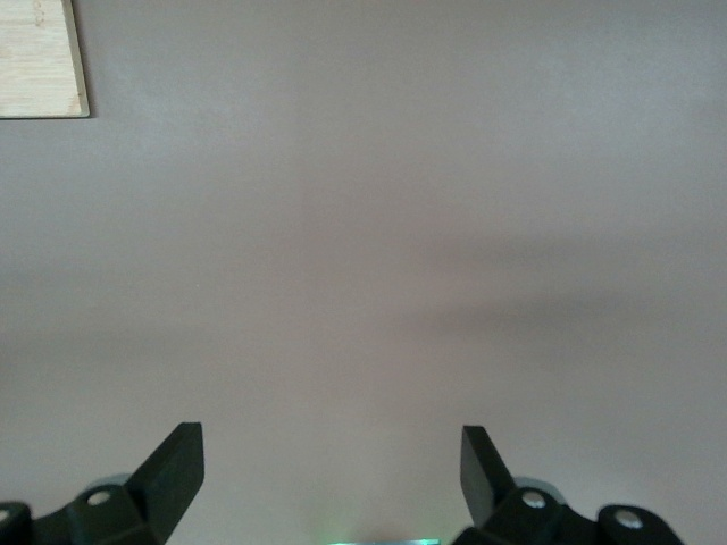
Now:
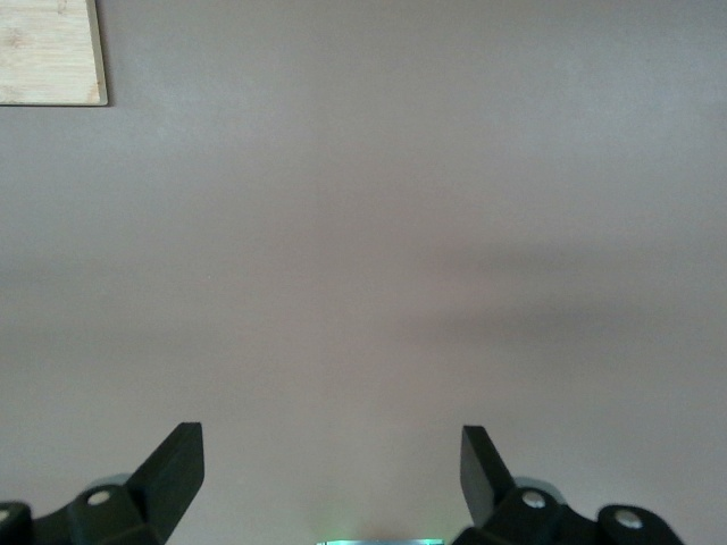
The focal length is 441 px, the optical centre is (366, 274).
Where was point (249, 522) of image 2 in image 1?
[245, 527]
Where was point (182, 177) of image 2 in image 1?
[167, 187]
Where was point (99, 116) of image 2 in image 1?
[81, 127]
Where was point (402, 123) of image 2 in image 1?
[386, 127]
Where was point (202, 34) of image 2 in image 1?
[183, 43]
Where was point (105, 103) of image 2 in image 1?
[86, 115]
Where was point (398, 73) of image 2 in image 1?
[380, 77]
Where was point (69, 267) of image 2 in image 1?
[57, 279]
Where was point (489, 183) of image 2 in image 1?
[474, 185]
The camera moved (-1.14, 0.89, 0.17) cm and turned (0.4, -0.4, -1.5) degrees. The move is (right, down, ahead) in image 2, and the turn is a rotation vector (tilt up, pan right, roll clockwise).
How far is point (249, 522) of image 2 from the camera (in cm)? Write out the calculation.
In image 1: (245, 527)
Lens distortion: small
With the camera's turn undone = (245, 527) rotated by (-0.4, 0.4, 1.5) degrees = (241, 527)
Disparity in x = 241 - 249 = -8 px, too small to triangulate
Estimated depth ≈ 65.0 cm
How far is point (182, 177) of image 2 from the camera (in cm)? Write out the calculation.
In image 1: (167, 187)
Lens distortion: small
With the camera's turn undone = (167, 187) rotated by (-0.4, 0.4, 1.5) degrees = (173, 185)
Disparity in x = 173 - 182 = -9 px, too small to triangulate
Estimated depth ≈ 52.3 cm
